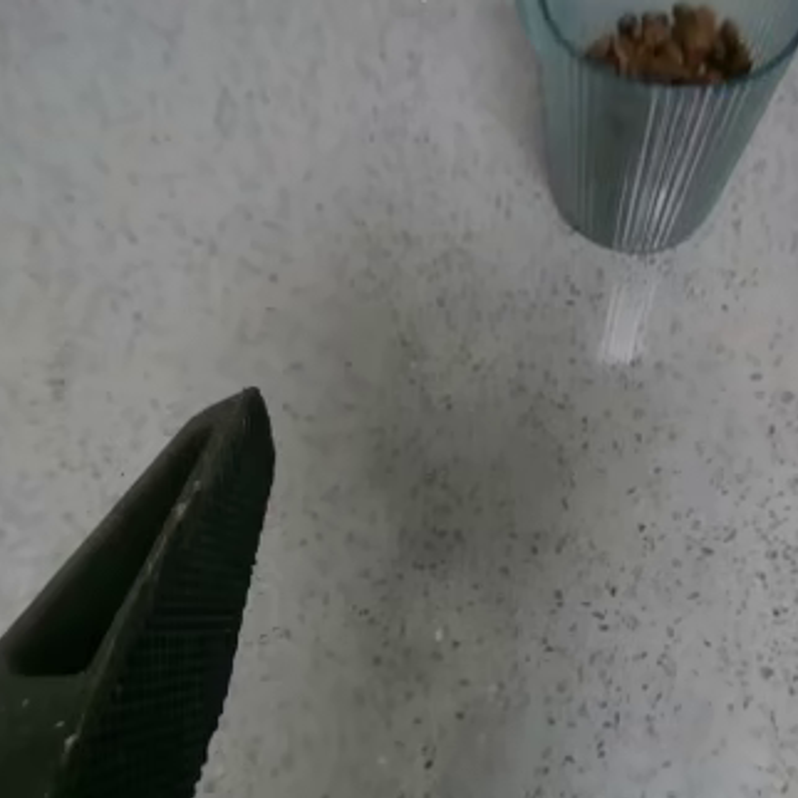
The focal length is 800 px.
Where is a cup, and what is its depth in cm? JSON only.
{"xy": [665, 137], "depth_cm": 25.8}
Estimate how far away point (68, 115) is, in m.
0.37
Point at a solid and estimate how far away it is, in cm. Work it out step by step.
Location: (670, 40)
Opposite edges: (593, 44), (744, 44)
Apparent size = 744 - 593 = 151 px
Real size: about 5.9 cm
Depth = focal length * real size / apparent size = 800 * 5.9 / 151 = 31.3 cm
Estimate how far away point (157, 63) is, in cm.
37.6
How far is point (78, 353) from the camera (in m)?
0.33
